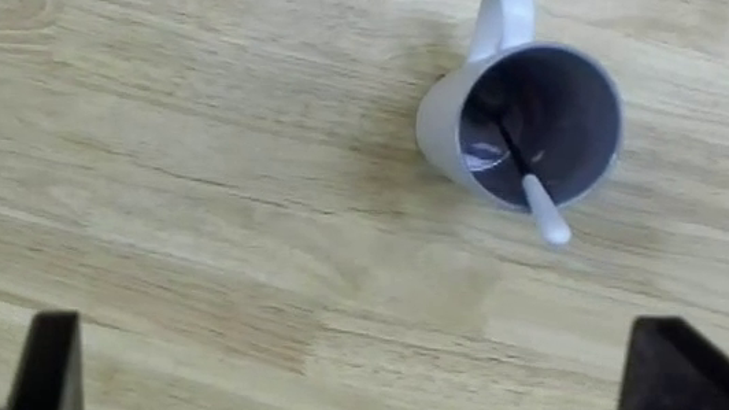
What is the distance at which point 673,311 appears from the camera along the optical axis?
0.685 metres

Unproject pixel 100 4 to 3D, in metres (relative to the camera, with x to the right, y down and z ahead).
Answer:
(-0.162, -0.124, 0.607)

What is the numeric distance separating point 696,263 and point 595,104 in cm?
18.2

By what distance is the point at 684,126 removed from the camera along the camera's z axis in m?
0.673

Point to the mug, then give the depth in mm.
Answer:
(446,128), 542 mm

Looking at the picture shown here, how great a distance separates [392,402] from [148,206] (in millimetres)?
202

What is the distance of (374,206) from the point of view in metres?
0.647

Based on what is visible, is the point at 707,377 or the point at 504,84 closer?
the point at 707,377

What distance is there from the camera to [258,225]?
2.087 feet

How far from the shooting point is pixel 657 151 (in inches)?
26.45

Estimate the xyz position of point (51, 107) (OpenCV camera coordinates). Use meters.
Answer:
(-0.195, -0.062, 0.608)

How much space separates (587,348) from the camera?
67.8 cm

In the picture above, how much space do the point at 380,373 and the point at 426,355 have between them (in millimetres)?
32

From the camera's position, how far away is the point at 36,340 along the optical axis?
0.137m

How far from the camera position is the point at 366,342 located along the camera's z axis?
655mm

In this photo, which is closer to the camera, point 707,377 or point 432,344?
point 707,377

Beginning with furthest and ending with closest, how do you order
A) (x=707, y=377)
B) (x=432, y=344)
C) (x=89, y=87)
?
(x=432, y=344) > (x=89, y=87) > (x=707, y=377)

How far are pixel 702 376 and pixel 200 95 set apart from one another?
1.659 feet
